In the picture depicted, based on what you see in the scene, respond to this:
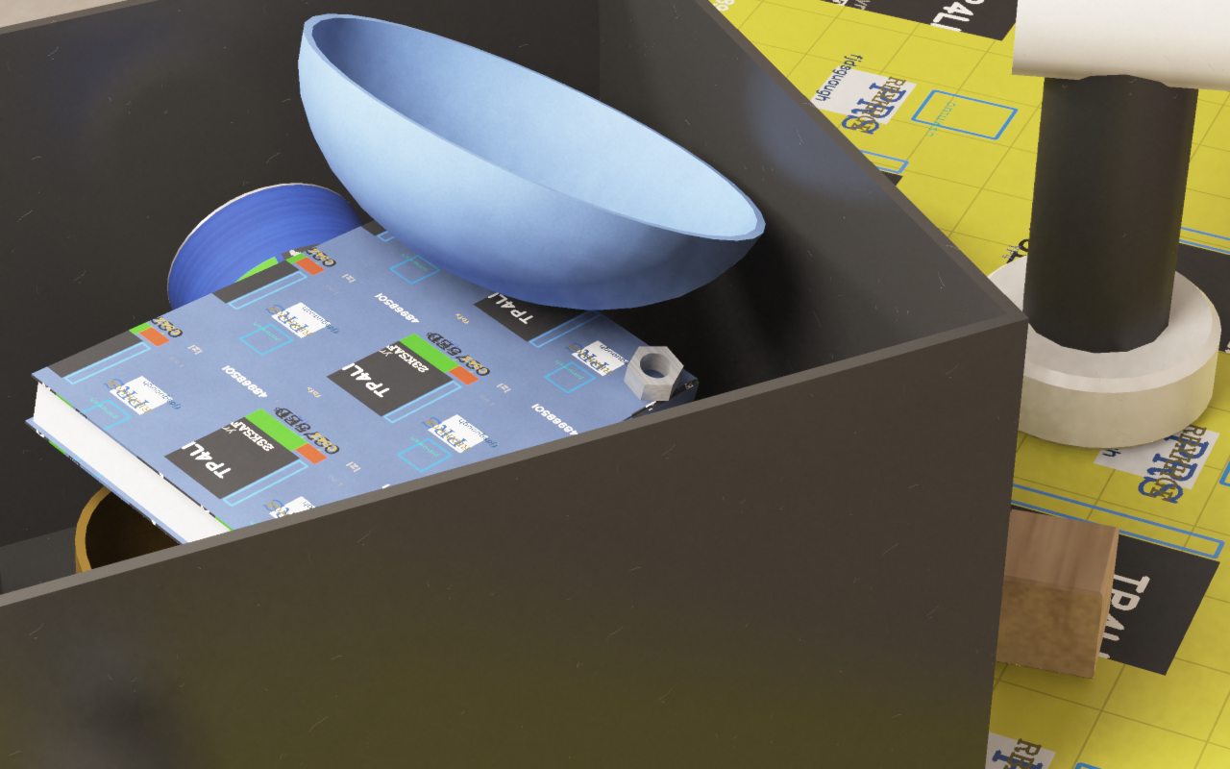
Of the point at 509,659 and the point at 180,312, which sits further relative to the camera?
the point at 180,312

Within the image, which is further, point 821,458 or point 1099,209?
point 1099,209

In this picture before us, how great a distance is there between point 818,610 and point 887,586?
0.080 ft

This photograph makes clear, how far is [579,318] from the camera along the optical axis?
3.412 feet

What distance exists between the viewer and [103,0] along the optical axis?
316.3 centimetres

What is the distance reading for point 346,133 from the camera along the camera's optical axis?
974mm

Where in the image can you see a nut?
(655, 362)

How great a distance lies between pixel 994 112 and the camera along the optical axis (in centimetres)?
145.1

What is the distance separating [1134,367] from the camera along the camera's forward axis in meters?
1.227

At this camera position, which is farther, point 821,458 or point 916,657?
point 916,657

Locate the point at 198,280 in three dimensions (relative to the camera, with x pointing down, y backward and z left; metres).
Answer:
(-0.036, -1.075, 0.144)

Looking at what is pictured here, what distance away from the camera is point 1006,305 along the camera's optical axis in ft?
3.070

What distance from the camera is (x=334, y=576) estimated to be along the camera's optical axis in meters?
0.867

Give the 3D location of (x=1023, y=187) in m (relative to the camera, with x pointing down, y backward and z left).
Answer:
(-0.088, -1.398, -0.184)

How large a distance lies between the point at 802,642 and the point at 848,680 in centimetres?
2.8

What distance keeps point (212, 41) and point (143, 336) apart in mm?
164

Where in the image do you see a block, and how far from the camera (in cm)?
(1055, 592), 111.0 cm

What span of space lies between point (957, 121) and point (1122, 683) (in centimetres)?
39.2

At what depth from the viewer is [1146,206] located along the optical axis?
1196 millimetres
